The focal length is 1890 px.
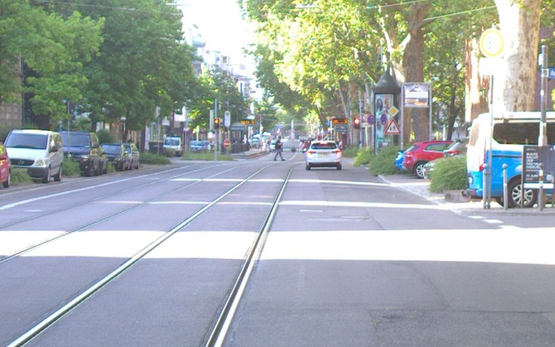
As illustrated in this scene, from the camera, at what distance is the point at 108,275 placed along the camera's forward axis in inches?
809

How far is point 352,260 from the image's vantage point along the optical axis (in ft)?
75.2

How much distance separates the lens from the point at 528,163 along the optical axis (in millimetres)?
39939

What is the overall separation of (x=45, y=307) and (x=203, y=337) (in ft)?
9.46

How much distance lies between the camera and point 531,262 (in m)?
22.3

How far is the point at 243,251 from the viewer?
81.2ft

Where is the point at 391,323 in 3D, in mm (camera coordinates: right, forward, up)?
(940, 15531, -1227)

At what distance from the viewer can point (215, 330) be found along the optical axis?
14878 mm

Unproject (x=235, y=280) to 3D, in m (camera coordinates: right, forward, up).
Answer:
(-0.44, 19.83, -1.11)

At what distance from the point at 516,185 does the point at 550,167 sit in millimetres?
1458

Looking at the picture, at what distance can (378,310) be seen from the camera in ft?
54.0

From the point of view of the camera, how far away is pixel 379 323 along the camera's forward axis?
15407mm

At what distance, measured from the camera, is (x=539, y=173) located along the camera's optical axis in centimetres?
3859

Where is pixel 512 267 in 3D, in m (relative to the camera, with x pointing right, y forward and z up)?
(2.70, 21.66, -1.07)
